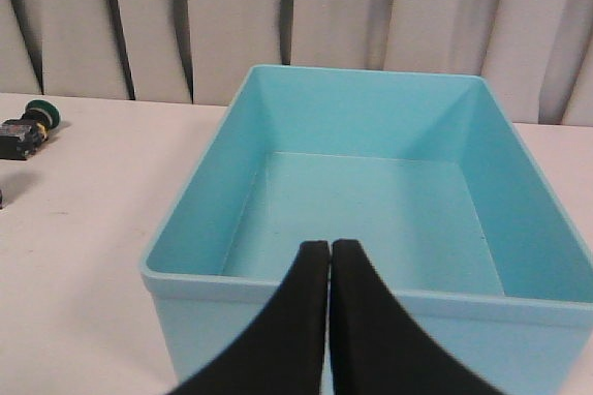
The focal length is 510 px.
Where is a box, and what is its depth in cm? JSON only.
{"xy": [405, 163], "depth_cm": 55.7}
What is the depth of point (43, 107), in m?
0.58
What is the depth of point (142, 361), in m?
0.33
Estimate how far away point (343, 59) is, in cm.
63.5
